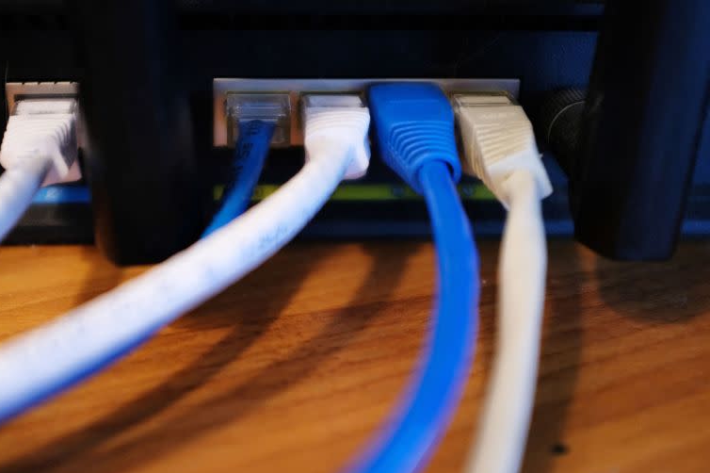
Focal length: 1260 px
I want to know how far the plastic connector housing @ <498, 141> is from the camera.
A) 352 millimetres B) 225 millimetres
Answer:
B)
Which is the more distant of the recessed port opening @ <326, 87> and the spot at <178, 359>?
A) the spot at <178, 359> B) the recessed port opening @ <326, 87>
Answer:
B)
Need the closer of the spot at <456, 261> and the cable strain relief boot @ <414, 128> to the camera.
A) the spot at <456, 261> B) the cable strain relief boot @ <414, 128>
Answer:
A)
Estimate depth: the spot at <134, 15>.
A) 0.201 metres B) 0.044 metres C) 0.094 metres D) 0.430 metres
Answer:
A)
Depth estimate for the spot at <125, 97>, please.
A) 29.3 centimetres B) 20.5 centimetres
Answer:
B)
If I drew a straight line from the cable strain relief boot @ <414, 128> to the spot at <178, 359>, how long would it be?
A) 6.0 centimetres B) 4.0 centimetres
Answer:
A)
